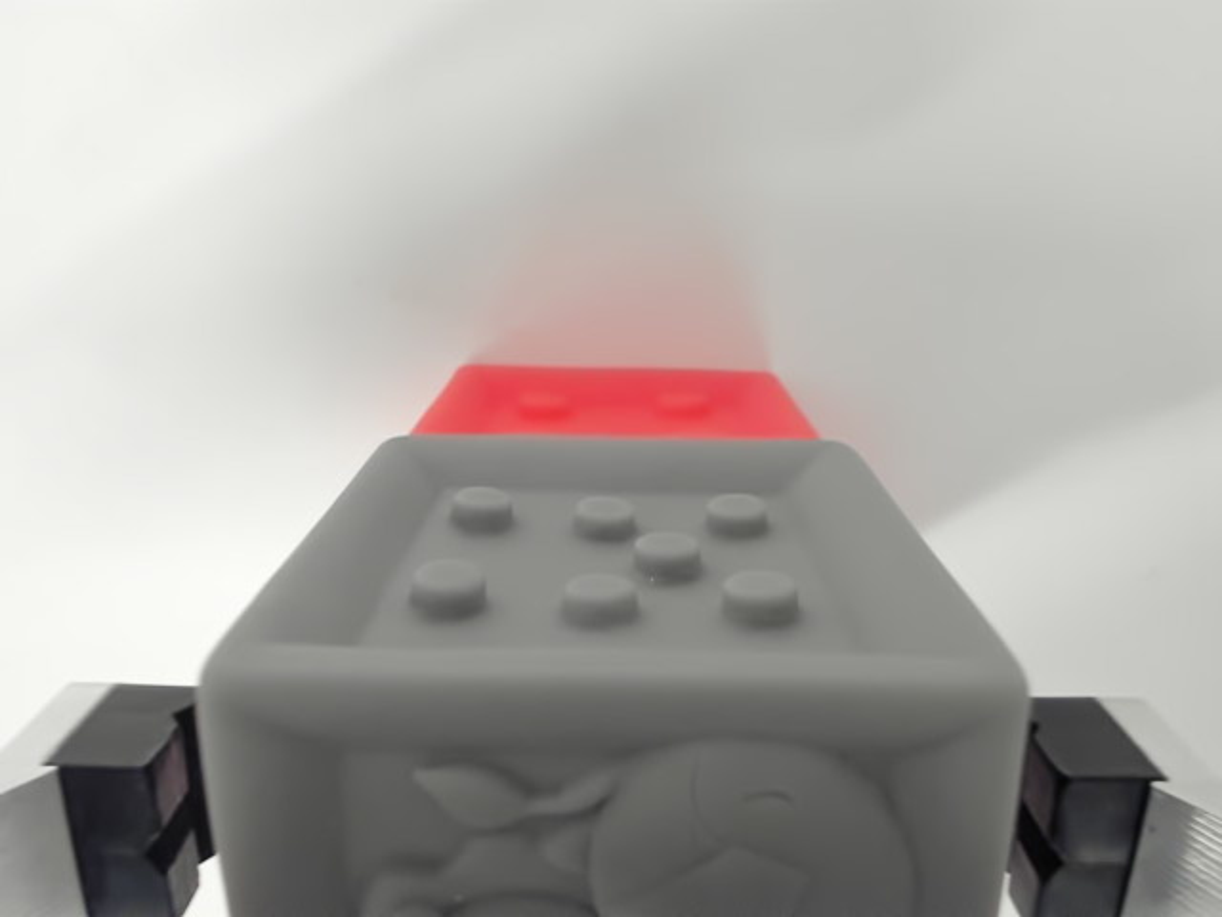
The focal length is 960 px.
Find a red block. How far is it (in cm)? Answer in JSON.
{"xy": [485, 400], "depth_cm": 14.9}
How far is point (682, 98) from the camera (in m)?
0.154
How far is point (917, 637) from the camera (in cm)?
7.2
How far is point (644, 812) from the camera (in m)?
0.068
